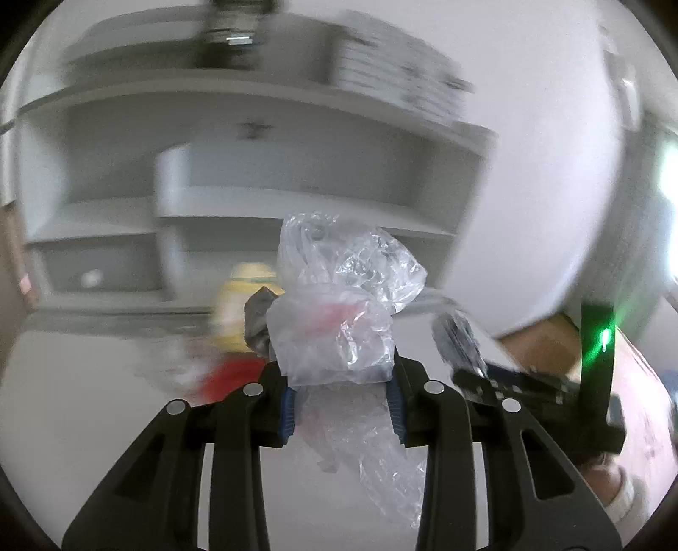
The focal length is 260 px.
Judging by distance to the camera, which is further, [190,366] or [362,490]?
[190,366]

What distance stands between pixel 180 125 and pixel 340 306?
0.506 metres

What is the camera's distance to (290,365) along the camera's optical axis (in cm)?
9.1

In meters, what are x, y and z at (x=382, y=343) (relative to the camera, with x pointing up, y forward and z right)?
(-0.024, 0.095, 0.017)

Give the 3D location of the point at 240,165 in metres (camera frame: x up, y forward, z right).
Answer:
(0.232, 0.471, -0.194)

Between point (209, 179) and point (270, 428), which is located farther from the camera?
point (209, 179)

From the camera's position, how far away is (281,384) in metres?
0.083

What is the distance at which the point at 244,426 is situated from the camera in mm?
60

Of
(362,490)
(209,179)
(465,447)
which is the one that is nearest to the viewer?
(465,447)

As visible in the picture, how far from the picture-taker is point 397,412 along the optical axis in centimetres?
7.8

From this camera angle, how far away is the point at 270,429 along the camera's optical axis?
0.064 meters

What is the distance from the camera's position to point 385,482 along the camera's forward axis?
9.24 inches

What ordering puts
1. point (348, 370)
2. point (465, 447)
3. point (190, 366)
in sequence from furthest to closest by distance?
1. point (190, 366)
2. point (348, 370)
3. point (465, 447)

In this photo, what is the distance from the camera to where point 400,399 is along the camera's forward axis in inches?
3.06

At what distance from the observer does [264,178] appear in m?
0.507

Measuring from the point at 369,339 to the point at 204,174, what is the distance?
50.4 cm

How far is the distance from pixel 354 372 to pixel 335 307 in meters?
0.025

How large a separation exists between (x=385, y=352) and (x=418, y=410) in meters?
0.028

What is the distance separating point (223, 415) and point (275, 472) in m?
0.239

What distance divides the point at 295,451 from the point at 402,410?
0.812ft

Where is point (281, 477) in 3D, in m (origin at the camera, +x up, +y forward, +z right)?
(-0.218, 0.222, -0.060)

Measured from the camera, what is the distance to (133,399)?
24.0 cm

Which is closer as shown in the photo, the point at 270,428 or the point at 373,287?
the point at 270,428
